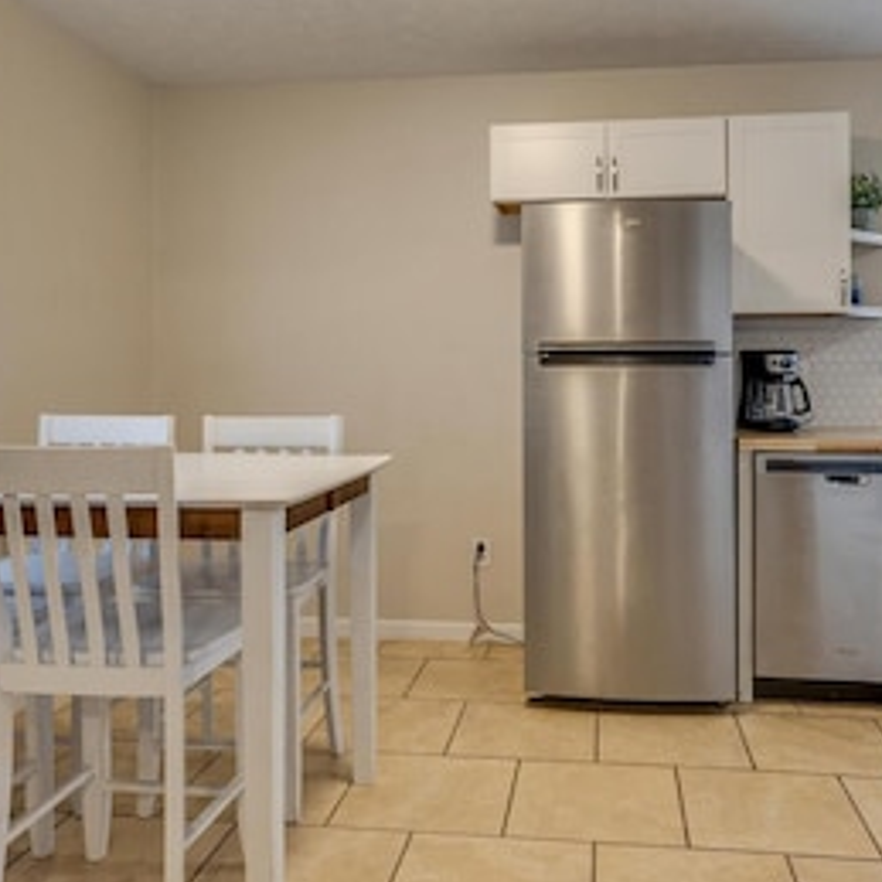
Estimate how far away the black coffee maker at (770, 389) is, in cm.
371.7
